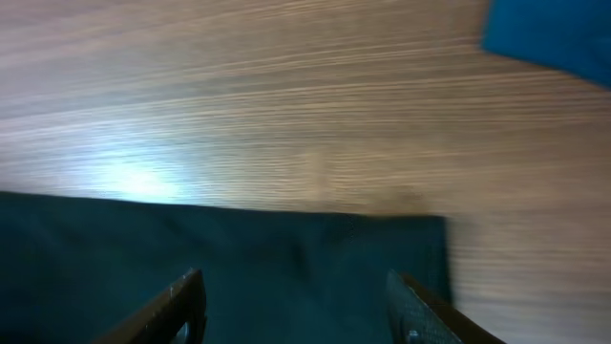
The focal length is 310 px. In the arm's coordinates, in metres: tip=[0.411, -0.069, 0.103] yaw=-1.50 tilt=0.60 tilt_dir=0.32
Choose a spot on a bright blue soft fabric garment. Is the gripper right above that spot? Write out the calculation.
Bright blue soft fabric garment: pixel (550, 32)
Where the gripper would land: (331, 248)
Gap right in the image ≈ 0.138 m
Gap up in the image ≈ 0.135 m
Image right, in the arm's axes = (cos(yaw), sin(yaw)) = (cos(-1.50), sin(-1.50)) = (0.071, -0.997)
Image up, in the arm's axes = (-sin(yaw), cos(yaw)) = (0.997, 0.071)
Move = gap right · image right + gap up · image up = 0.138 · (0.071, -0.997) + 0.135 · (0.997, 0.071) = (0.144, -0.128) m
New position = tip + move = (0.411, -0.069) + (0.144, -0.128) = (0.555, -0.197) m
Length of the move = √(0.144² + (-0.128)²) = 0.193 m
Lined up (within 0.02 m)? 0.193 ≥ 0.02, so no
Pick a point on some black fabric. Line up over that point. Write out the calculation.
Black fabric: pixel (96, 252)
Where the gripper would land: (331, 248)
Gap right in the image ≈ -0.184 m
Gap up in the image ≈ -0.009 m
Image right, in the arm's axes = (cos(yaw), sin(yaw)) = (cos(-1.50), sin(-1.50)) = (0.071, -0.997)
Image up, in the arm's axes = (-sin(yaw), cos(yaw)) = (0.997, 0.071)
Move = gap right · image right + gap up · image up = -0.184 · (0.071, -0.997) + (-0.009) · (0.997, 0.071) = (-0.022, 0.183) m
New position = tip + move = (0.411, -0.069) + (-0.022, 0.183) = (0.389, 0.114) m
Length of the move = √((-0.022)² + 0.183²) = 0.184 m
Lined up already (within 0.02 m)? 0.184 ≥ 0.02, so no
